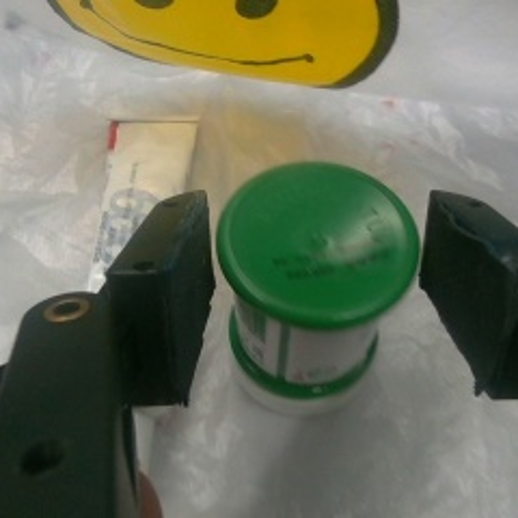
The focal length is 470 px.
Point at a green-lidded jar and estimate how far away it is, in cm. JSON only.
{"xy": [318, 283], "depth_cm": 8.6}
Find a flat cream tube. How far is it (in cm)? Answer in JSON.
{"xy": [143, 180], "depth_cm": 14.5}
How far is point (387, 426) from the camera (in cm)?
11.9
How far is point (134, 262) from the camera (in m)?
0.079
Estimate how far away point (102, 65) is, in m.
0.189
